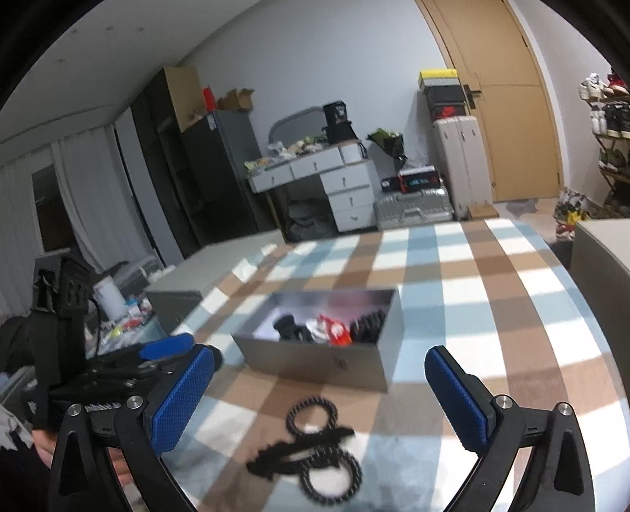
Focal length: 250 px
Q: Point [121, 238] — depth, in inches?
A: 104.7 in from the camera.
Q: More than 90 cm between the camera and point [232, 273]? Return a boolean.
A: false
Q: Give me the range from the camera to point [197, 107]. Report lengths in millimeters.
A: Approximately 2153 mm.
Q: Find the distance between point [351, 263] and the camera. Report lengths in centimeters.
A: The camera is 51.7 cm from point [351, 263].
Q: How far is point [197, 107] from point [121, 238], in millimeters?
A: Close to 1943 mm.
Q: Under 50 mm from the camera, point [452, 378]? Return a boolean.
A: false
